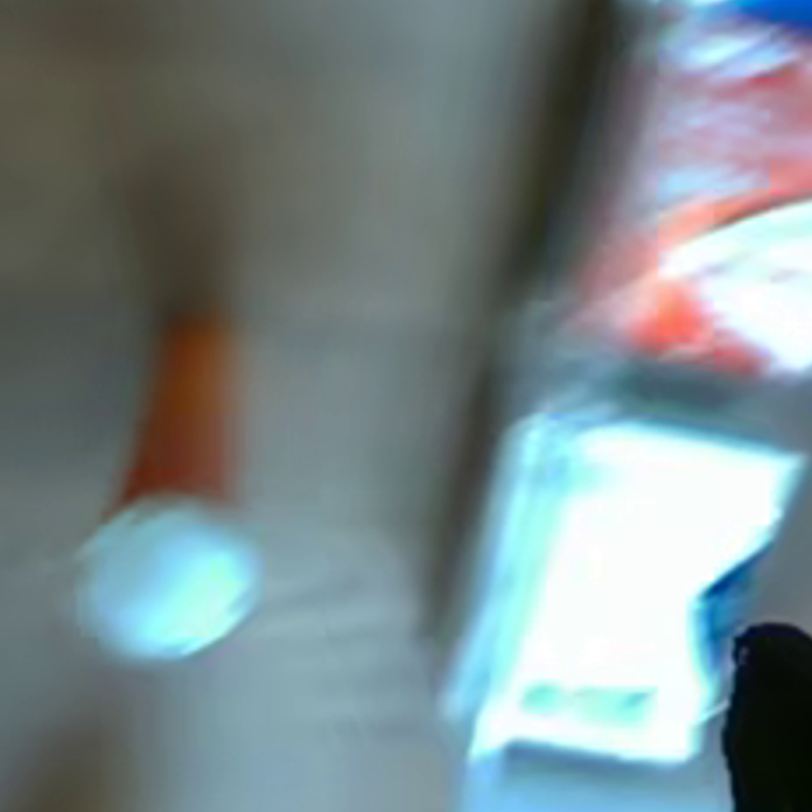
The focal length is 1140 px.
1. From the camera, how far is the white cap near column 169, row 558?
22.3 cm
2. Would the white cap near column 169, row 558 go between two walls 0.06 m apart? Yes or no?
yes
